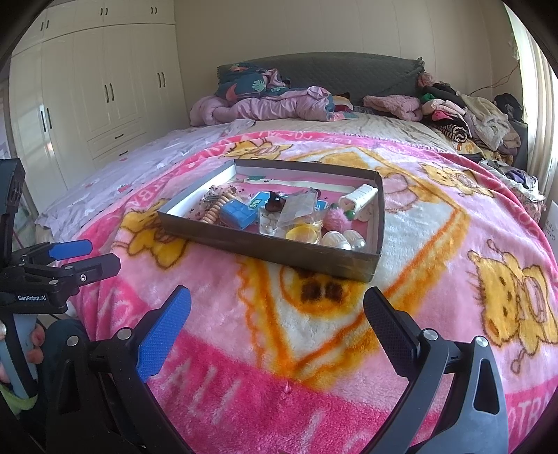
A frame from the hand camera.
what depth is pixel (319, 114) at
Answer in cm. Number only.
112.3
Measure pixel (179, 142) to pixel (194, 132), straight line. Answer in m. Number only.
0.202
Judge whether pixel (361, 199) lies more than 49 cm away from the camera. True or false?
False.
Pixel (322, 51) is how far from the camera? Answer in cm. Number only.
158.7
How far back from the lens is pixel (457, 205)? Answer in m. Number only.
0.298
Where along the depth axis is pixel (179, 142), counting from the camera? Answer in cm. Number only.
100.3
